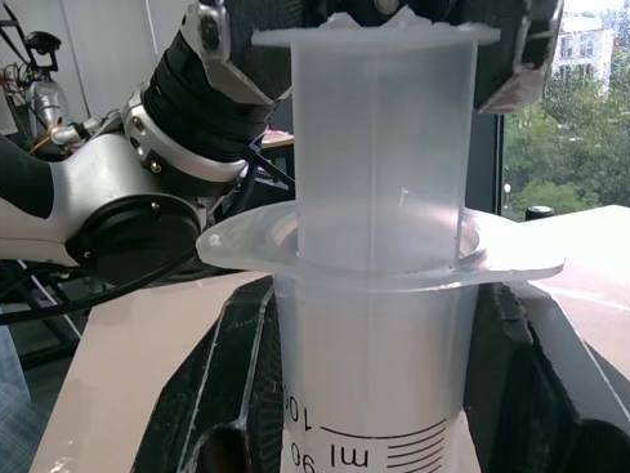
the flange at pixel x=378, y=254 distance from viewpoint	74 millimeters
camera depth of the spot at x=517, y=325	69 millimeters
depth of the spot at x=371, y=297	73 millimeters
sensor-to-spot at x=515, y=410 distance	69 millimeters
the spot at x=403, y=398 range from camera	80 millimeters
